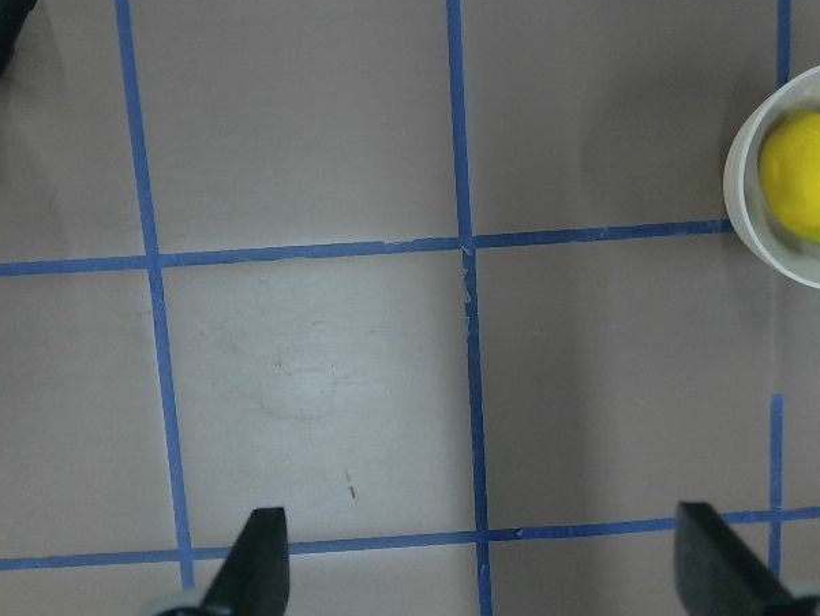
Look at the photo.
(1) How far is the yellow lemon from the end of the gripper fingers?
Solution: roughly 38.7 centimetres
